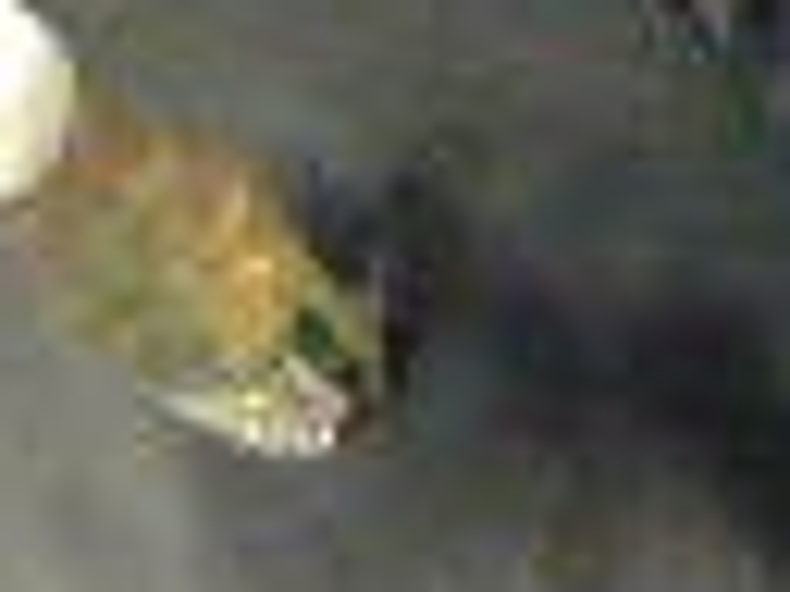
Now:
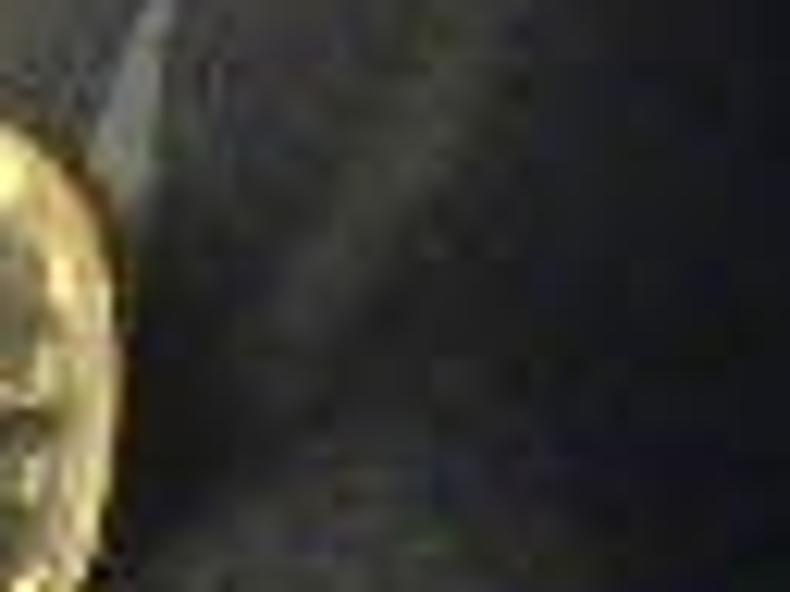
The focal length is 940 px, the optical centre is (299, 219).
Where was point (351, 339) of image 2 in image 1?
[444, 349]
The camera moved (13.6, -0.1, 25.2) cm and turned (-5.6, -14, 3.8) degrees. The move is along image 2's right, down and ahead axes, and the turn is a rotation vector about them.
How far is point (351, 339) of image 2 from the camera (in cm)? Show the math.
Match in image 1: (444, 349)
Lens distortion: small
Corrected for the turn = (444, 349) rotated by (5.6, 14, -3.8) degrees = (697, 243)
Disparity in x = 697 − 351 = 346 px
Pixels from centre = 697 − 299 = 398 px
Depth = (focal length × move right − pixels from centre × move ahead) / disparity = (940 × 13.6 − 398 × 25.2) / 346 = (12784 − 10029.6) / 346 = 2754.4 / 346 = 8.0 cm
